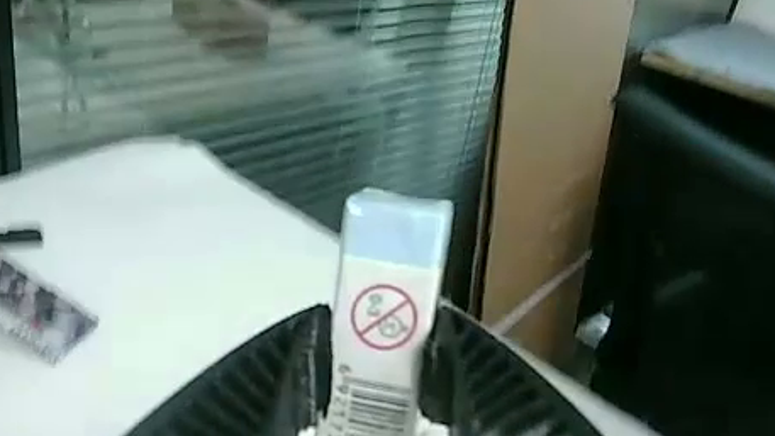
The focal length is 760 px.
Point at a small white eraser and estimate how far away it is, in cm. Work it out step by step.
Location: (395, 238)
Edge pixels: (333, 378), (417, 390)
Size in the image = sqrt((417 - 333)^2 + (390 - 378)^2) = 85 px
Physical size: about 1.5 cm
Depth = focal length * physical size / size in the image = 760 * 1.5 / 85 = 13.4 cm
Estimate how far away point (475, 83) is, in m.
1.363
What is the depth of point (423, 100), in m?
1.258
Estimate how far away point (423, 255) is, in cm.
13.3
